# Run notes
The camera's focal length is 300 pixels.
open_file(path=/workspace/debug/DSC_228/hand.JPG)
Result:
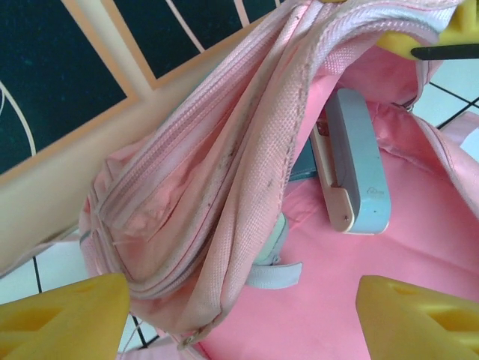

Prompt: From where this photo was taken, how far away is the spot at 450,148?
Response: 27.2 centimetres

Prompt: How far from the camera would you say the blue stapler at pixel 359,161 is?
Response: 26.9 centimetres

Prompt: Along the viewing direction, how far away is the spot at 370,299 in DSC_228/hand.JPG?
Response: 8.5 centimetres

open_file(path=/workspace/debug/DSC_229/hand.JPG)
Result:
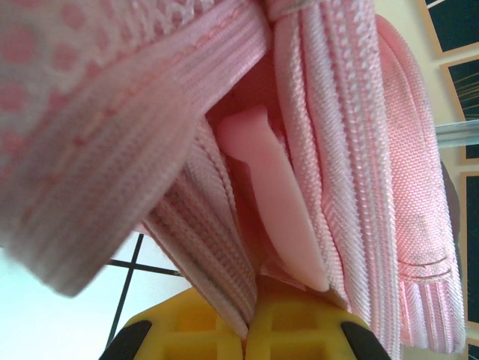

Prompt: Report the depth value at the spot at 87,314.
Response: 19.2 centimetres

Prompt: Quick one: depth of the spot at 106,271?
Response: 20.1 centimetres

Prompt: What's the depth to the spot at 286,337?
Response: 5.9 centimetres

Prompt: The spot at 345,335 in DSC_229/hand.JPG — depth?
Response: 5.9 centimetres

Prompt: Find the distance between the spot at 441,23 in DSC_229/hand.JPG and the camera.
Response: 45.4 centimetres

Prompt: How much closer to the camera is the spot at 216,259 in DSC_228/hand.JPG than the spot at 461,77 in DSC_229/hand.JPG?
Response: 43.6 centimetres

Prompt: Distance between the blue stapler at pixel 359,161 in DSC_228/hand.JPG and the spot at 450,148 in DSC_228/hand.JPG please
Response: 8.7 centimetres

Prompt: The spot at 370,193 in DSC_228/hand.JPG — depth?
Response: 25.5 centimetres

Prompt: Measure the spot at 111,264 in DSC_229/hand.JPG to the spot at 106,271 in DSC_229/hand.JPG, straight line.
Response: 0.5 centimetres

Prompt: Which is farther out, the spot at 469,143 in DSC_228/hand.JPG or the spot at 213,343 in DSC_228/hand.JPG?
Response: The spot at 469,143 in DSC_228/hand.JPG

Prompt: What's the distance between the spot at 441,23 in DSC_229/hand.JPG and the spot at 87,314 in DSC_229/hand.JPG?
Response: 59.1 centimetres

